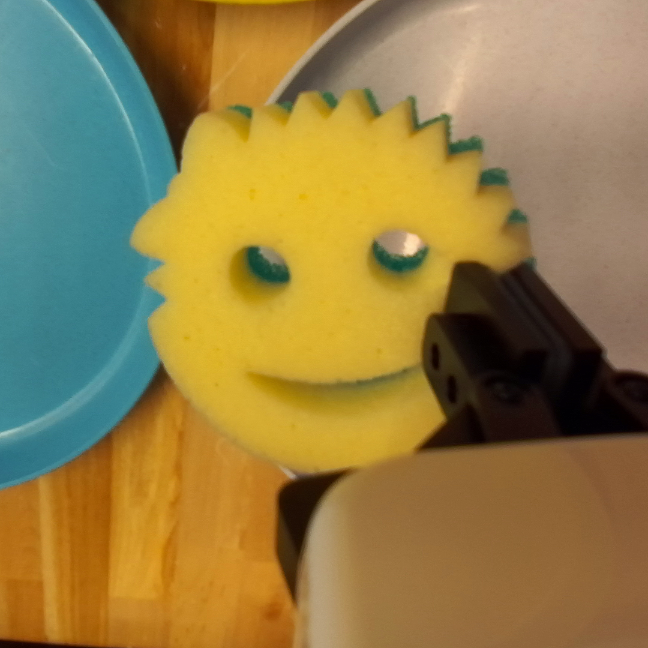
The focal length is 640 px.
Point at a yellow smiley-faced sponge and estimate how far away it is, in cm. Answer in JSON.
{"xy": [324, 212], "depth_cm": 14.6}
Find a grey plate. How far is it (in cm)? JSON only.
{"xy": [636, 99], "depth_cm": 23.6}
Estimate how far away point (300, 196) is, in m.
0.145
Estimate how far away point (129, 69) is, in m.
0.213
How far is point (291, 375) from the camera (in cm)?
16.4
